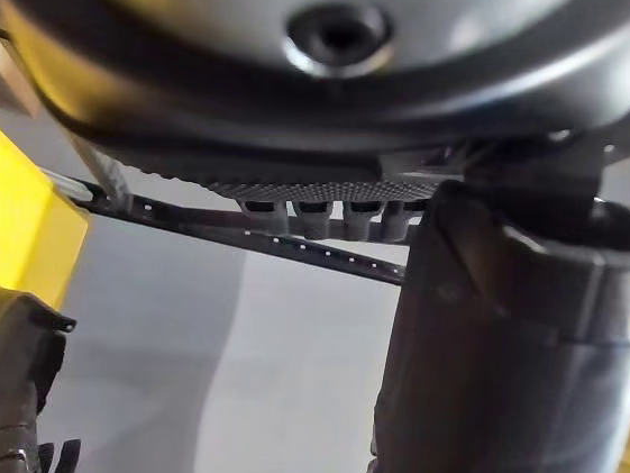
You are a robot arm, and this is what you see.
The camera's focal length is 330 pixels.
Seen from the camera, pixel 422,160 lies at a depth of 56 mm.
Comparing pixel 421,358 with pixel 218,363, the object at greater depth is pixel 218,363.
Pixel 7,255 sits 362 mm from the camera.
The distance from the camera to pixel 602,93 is 44 mm.
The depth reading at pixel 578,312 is 42 mm.
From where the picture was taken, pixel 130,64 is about 46 mm away.
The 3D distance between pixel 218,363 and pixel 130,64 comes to 640 mm.
